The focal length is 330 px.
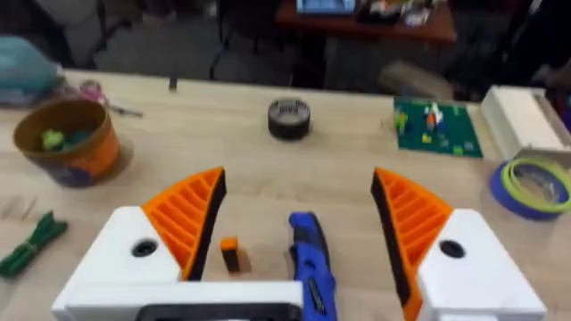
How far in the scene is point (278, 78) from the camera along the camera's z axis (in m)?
2.284

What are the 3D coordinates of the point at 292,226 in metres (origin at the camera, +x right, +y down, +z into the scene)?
(0.005, 0.114, 0.526)

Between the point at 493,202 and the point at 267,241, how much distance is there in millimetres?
400

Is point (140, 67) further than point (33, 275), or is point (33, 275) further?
point (140, 67)

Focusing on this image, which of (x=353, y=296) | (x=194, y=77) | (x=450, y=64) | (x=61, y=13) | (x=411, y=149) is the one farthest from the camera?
(x=450, y=64)

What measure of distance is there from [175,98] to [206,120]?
11.2 cm

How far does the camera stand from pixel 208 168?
23.76 inches

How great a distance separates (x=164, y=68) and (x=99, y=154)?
203.1 centimetres

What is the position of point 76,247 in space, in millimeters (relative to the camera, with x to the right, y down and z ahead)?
(-322, 139, 492)

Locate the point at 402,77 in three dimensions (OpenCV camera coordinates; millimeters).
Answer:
(738, -511, 2115)

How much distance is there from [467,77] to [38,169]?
2.463 metres

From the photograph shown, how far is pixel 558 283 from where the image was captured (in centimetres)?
47.6

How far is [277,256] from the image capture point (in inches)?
19.39

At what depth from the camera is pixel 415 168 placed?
618 millimetres

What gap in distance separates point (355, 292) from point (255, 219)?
188 mm

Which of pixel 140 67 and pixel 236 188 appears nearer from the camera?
pixel 236 188

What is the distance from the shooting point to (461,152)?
0.645m

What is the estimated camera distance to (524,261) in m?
0.497

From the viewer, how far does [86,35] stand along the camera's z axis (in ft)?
5.111

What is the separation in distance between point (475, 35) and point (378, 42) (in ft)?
3.182

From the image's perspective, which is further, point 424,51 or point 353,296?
point 424,51

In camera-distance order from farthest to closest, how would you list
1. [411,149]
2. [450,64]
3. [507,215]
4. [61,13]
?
[450,64] > [61,13] > [411,149] > [507,215]

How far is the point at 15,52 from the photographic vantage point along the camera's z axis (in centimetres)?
66.4
